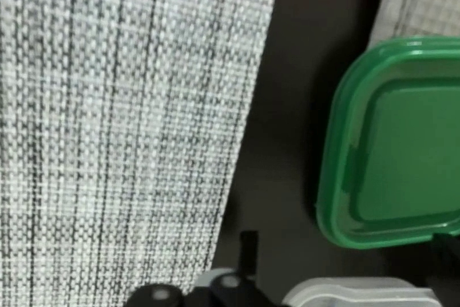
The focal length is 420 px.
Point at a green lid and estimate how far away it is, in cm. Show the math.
Location: (435, 96)
Edge pixels: (414, 242), (441, 37)
Span in pixels = sqrt((441 - 414)^2 + (242 - 37)^2) = 207 px
True span ≈ 8.3 cm
Distance = focal length * true span / span in pixels = 420 * 8.3 / 207 = 16.8 cm
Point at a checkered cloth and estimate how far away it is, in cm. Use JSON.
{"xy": [73, 99], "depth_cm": 12.6}
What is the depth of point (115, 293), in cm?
16.4
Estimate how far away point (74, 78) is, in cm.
12.4
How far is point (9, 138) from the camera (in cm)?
12.6
